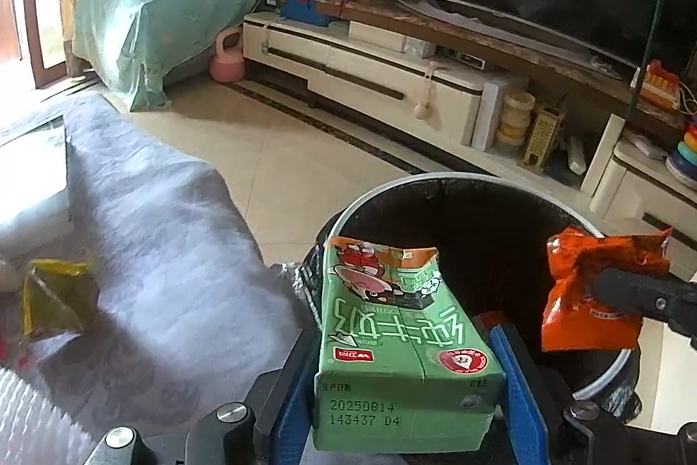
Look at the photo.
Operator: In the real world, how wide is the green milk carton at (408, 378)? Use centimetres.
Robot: About 4.5 centimetres, judging by the image.
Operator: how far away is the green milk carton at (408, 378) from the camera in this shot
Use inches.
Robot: Its depth is about 3.6 inches.
